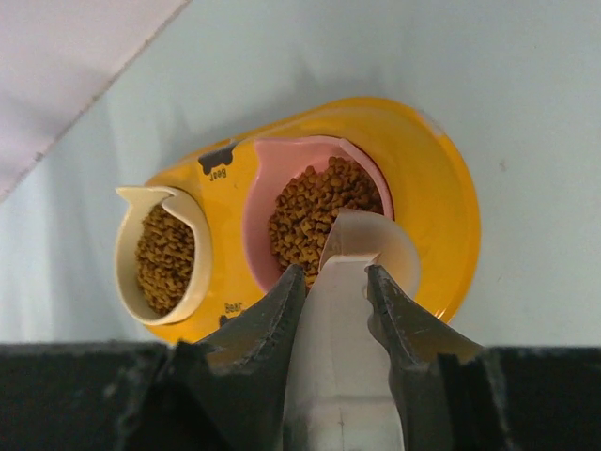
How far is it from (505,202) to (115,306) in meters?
0.463

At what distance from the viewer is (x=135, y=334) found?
0.489 metres

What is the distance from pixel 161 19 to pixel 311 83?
0.261 meters

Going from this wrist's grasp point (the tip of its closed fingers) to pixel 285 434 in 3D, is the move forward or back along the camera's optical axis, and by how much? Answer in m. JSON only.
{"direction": "back", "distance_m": 0.058}

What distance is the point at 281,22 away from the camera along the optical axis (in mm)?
383

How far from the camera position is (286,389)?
0.309ft

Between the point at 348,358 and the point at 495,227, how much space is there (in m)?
0.202

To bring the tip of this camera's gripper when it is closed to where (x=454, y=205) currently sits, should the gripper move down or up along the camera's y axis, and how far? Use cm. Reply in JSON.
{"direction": "up", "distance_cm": 3.2}

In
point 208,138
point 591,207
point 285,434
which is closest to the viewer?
point 285,434

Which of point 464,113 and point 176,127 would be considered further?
point 176,127

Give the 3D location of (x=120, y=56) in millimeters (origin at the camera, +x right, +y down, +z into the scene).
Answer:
(-233, -221, 549)

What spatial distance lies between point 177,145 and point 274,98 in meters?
0.145

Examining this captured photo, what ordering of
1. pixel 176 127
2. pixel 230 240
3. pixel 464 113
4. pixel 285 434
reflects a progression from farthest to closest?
pixel 176 127 → pixel 230 240 → pixel 464 113 → pixel 285 434

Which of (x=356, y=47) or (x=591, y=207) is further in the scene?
(x=356, y=47)

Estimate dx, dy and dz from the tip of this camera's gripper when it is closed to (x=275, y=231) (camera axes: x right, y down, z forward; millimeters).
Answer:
(-32, -13, 183)

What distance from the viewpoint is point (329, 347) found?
0.097m

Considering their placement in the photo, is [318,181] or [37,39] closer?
[318,181]

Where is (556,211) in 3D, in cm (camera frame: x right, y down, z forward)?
(15.7, -0.8, 23.3)

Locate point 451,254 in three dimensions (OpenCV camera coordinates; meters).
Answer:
(0.099, 0.019, 0.256)

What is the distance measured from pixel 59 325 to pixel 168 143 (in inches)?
12.95

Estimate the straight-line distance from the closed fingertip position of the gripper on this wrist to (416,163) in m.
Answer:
0.147

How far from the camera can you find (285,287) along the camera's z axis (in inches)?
4.74

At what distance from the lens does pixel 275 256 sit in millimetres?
330

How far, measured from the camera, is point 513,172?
0.819 ft

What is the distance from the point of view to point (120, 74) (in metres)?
0.553

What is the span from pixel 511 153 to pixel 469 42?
0.283 ft

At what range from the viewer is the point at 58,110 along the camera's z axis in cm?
61.8
